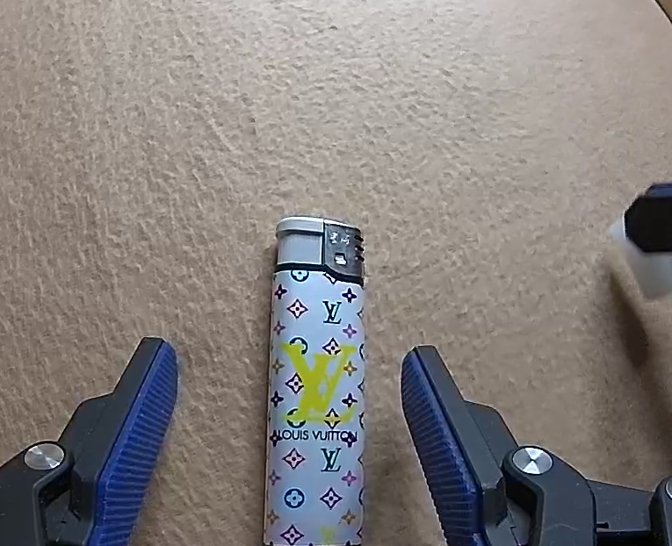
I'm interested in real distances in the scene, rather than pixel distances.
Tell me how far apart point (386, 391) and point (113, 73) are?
12.4cm

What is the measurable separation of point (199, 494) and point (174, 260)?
60 millimetres

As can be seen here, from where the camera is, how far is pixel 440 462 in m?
0.10

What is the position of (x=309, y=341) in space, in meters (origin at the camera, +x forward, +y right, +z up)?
(0.126, -0.006, -0.016)

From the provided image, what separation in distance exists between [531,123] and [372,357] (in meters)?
0.11

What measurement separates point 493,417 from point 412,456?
1.71 inches

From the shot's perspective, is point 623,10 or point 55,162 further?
point 623,10

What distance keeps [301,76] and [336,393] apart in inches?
4.06

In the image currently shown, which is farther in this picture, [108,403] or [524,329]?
[524,329]

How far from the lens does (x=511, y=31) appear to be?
0.694ft

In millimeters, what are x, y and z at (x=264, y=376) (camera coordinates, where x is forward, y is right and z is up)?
(132, -17, -26)

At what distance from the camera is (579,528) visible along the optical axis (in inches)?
2.68

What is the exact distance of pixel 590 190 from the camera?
0.19m

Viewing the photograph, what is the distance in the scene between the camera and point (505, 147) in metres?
0.18

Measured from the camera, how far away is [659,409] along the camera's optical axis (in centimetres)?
16.4

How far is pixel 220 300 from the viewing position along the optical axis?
135 millimetres

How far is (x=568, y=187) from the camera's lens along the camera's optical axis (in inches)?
7.31

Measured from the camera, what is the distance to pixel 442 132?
176 mm

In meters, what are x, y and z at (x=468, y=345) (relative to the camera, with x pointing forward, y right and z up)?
(0.151, 0.038, -0.021)

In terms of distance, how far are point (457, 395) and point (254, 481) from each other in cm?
5.3

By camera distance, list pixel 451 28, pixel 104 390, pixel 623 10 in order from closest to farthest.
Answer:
pixel 104 390, pixel 451 28, pixel 623 10

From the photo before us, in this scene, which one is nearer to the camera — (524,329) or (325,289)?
(325,289)

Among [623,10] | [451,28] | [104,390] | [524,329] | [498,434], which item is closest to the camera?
[498,434]
